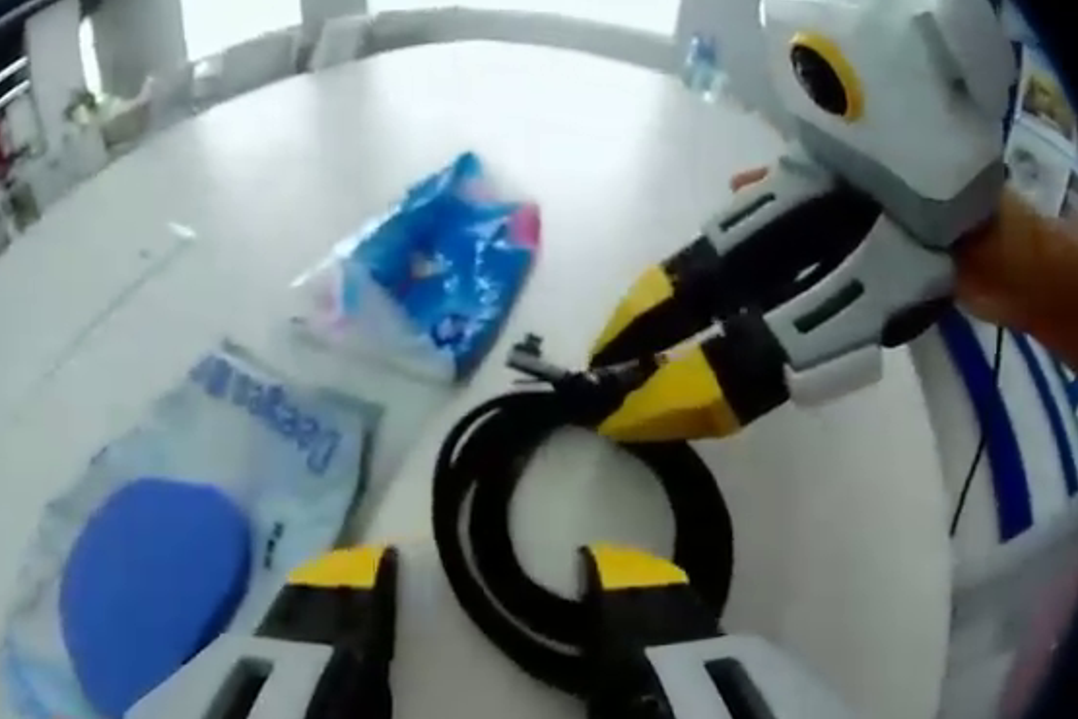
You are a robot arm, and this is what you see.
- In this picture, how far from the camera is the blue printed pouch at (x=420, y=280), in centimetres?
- 18.7cm
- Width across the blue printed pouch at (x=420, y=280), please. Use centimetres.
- 7.6cm
